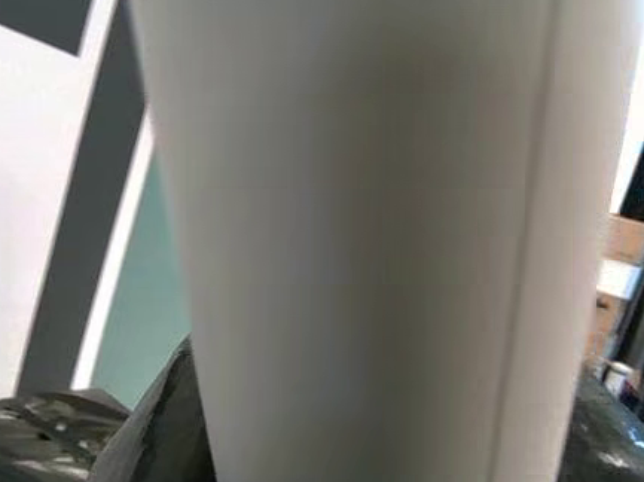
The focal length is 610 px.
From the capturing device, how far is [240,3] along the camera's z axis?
4.8 cm

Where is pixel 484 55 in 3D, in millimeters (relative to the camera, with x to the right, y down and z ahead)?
(13, -14, 48)

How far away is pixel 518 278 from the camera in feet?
0.181

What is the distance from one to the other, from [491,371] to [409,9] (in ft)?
0.108

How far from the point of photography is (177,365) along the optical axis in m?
0.074

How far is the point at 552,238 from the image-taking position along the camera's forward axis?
0.183ft

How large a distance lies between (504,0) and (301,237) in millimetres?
24

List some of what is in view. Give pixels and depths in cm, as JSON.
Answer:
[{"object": "leg", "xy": [369, 229], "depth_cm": 5.1}]

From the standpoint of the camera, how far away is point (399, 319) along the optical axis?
0.176ft

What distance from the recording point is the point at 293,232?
53 mm

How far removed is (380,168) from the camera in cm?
5.0

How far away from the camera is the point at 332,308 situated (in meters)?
0.054

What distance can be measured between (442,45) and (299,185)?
0.051 feet

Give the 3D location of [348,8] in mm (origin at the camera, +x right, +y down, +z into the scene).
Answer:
(2, -18, 46)

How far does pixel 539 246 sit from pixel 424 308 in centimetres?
1.2
